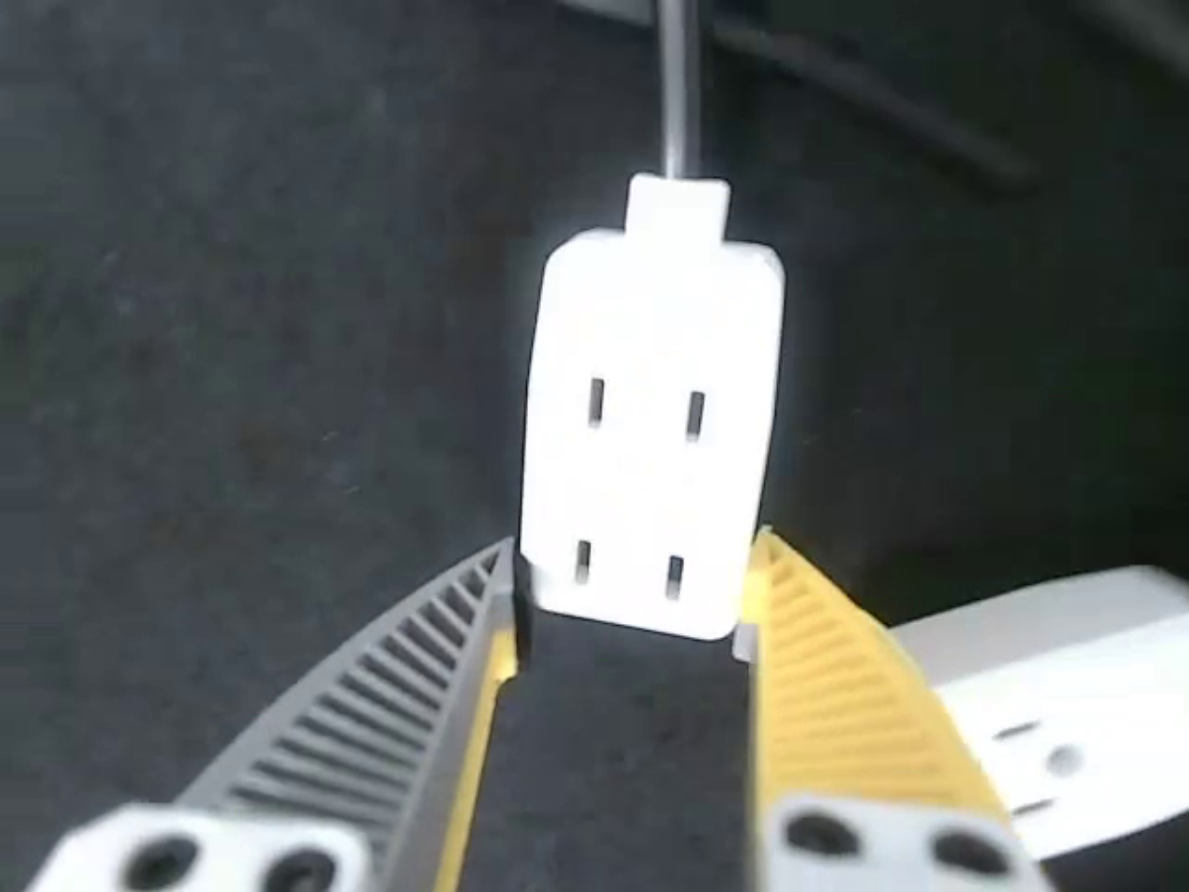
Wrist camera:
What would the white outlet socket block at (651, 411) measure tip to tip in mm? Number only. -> 57
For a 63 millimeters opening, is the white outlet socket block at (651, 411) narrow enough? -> Yes
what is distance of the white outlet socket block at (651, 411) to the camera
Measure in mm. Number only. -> 101
